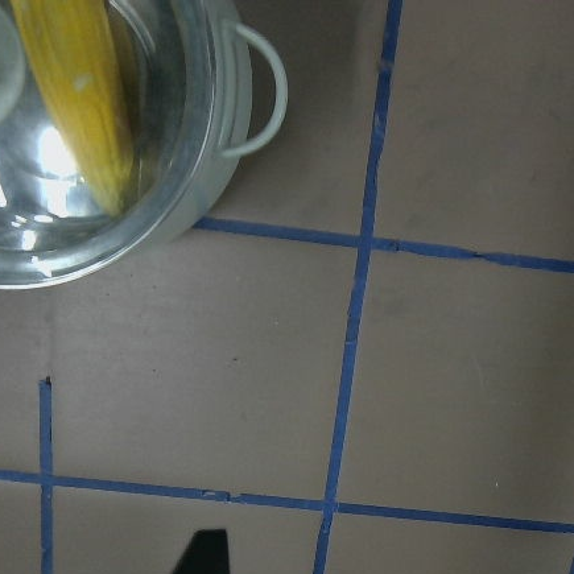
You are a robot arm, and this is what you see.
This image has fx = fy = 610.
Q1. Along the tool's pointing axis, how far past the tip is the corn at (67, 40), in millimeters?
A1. 210 mm

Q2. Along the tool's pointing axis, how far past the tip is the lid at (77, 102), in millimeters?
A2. 216 mm

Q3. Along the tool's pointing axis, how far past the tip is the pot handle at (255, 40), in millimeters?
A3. 185 mm

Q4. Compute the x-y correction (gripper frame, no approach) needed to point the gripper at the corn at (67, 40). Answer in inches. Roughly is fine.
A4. left 7 in; up 8 in

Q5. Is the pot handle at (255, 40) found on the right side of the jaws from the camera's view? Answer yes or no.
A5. no

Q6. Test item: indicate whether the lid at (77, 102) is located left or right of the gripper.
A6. left

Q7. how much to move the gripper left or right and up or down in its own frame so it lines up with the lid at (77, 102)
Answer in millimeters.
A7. left 183 mm; up 166 mm

